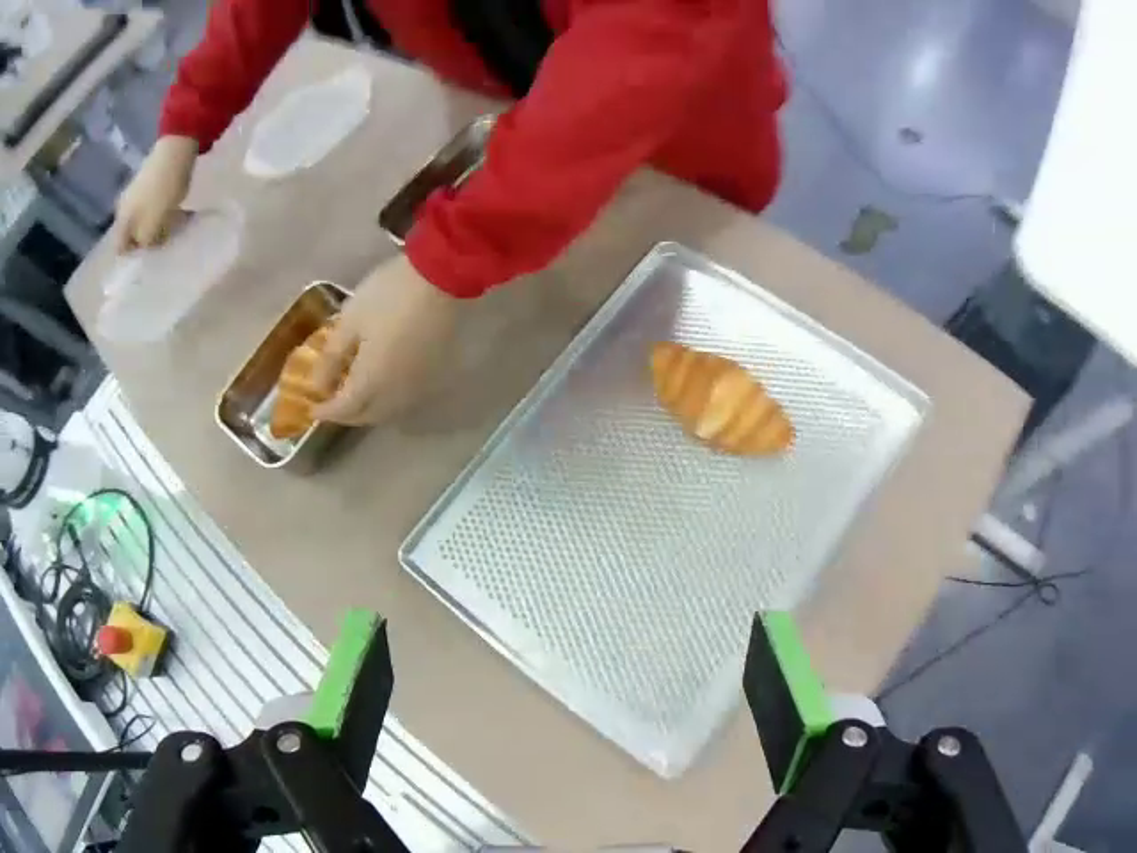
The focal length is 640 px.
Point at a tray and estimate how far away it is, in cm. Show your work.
Location: (613, 551)
Edges: (536, 387), (803, 596)
Apparent span = sqrt((803 - 536)^2 + (596 - 387)^2) = 339 px
True span: about 30.4 cm
Distance from the camera = focal length * true span / apparent span = 640 * 30.4 / 339 = 57.4 cm
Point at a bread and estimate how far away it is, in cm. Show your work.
Location: (720, 404)
Edges: (651, 361), (790, 444)
Apparent span = sqrt((790 - 651)^2 + (444 - 361)^2) = 162 px
True span: about 14.2 cm
Distance from the camera = focal length * true span / apparent span = 640 * 14.2 / 162 = 56.1 cm
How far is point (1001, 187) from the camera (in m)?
1.617
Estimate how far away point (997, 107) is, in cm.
172.8
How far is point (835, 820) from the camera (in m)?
0.073
